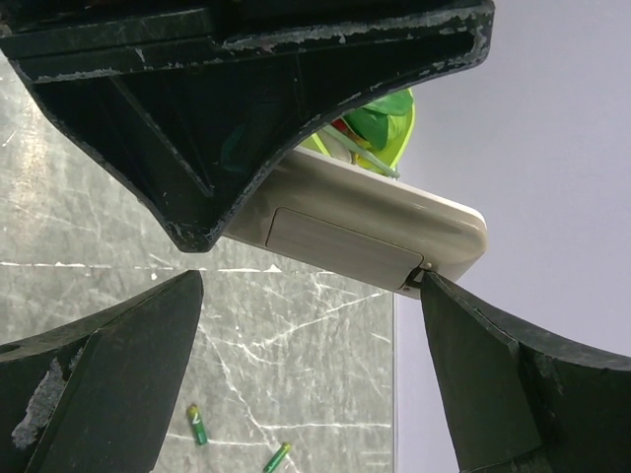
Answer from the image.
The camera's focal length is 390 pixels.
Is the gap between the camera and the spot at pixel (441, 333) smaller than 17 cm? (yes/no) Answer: yes
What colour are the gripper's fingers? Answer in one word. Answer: Black
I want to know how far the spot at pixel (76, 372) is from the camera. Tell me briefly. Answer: It's 7.7 cm away.
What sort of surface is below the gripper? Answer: A grey, marble-patterned surface
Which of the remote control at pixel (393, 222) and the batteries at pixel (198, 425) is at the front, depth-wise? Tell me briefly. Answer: I'd say the remote control.
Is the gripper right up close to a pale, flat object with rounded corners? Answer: Yes, it is.
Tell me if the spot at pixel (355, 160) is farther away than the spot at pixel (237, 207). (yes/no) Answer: yes
